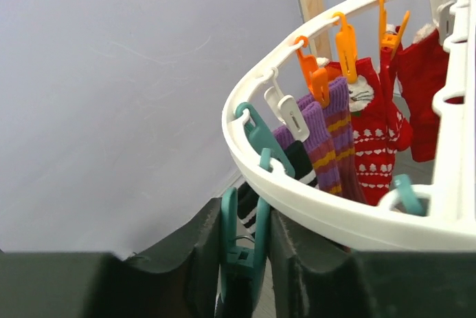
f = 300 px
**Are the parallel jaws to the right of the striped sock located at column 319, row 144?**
no

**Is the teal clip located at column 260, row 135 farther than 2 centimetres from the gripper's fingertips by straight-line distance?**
yes

